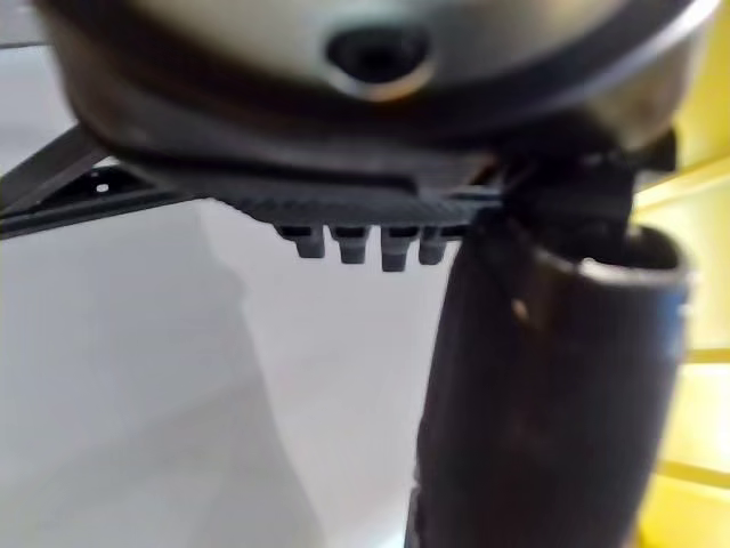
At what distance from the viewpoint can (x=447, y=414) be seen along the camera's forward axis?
2.54 inches

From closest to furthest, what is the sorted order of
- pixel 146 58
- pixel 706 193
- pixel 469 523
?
1. pixel 146 58
2. pixel 469 523
3. pixel 706 193

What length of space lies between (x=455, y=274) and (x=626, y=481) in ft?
0.134

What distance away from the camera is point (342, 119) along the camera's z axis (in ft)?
0.145

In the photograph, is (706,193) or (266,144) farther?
(706,193)

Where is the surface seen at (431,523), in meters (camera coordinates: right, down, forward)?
(0.011, 0.047, 0.069)

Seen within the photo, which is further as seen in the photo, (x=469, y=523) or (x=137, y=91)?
(x=469, y=523)

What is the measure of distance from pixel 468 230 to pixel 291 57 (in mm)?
38

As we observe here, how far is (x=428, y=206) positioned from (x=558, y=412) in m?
0.039

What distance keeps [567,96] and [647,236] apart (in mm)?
23

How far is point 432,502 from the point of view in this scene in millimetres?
69

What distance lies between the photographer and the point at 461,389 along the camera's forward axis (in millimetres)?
61

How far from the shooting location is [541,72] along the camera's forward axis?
0.050 metres

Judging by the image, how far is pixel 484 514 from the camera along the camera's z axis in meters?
0.061

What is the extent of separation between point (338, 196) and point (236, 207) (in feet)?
0.058

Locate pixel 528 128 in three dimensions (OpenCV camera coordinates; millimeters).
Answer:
(22, -24, 50)

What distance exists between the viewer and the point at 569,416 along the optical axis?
5.0 cm

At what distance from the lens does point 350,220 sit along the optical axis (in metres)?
0.066

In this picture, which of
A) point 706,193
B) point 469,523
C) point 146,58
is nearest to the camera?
point 146,58

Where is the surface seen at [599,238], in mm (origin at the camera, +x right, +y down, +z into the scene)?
(31, -8, 48)

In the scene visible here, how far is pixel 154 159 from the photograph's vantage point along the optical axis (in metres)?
0.048

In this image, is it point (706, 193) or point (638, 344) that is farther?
point (706, 193)

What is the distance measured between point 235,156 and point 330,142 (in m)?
0.013
